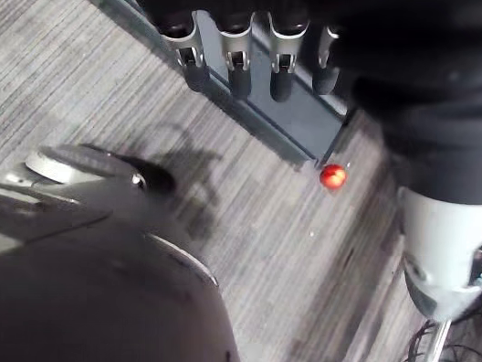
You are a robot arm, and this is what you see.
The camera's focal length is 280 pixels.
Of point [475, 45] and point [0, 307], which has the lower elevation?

point [0, 307]

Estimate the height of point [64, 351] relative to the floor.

approx. 49.3 cm

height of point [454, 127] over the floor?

approx. 55.1 cm

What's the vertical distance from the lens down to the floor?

approx. 59.3 cm

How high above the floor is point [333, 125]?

approx. 14.4 cm

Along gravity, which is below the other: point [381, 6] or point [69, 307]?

point [69, 307]

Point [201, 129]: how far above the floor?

approx. 0.0 cm

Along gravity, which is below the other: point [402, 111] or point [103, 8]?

point [103, 8]

